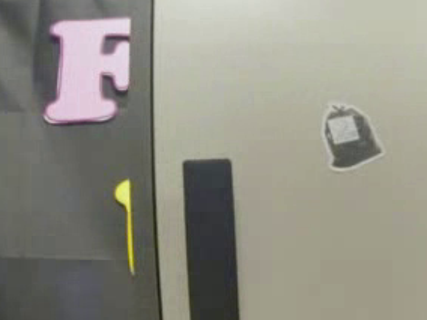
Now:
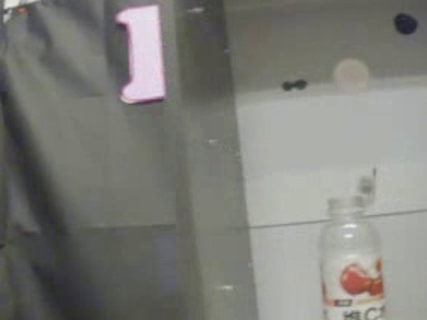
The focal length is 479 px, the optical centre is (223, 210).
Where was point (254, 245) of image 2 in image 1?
hidden
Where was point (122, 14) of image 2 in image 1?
[57, 25]
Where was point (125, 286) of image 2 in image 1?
out of view
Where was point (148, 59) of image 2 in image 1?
[80, 77]
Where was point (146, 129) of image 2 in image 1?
[68, 154]
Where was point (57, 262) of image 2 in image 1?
out of view
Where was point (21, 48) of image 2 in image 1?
out of view
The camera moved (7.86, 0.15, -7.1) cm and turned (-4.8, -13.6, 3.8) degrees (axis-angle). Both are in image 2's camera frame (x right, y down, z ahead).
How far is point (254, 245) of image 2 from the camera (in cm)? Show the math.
Match in image 1: hidden, so can't triangulate
Depth by eye ≈ 72.0 cm
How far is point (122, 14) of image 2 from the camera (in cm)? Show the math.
Match in image 1: (57, 25)
Lens distortion: too large to triangulate
Depth by eye ≈ 126.3 cm
